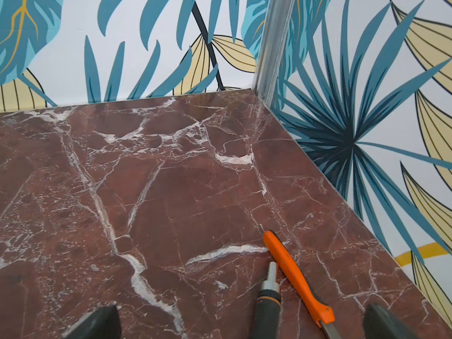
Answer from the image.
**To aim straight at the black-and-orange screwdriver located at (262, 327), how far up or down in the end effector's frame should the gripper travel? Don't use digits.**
one hundred thirty-nine millimetres down

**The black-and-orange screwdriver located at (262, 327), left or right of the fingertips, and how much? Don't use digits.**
twenty millimetres to the right

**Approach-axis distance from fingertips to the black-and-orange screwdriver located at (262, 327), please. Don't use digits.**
ninety-one millimetres

